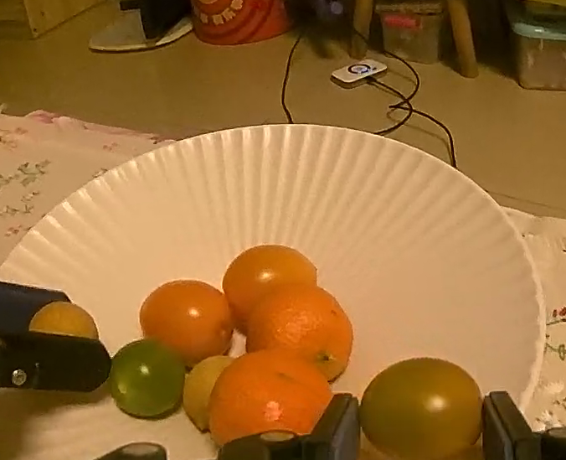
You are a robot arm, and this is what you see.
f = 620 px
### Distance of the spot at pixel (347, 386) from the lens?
21.7 cm from the camera.

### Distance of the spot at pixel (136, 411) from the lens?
20.9 cm from the camera.

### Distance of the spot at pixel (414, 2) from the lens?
106.4 cm from the camera.

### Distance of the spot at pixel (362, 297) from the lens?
24.5 cm from the camera.

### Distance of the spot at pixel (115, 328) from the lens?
25.1 cm from the camera.

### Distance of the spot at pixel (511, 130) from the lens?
93.1 cm from the camera.

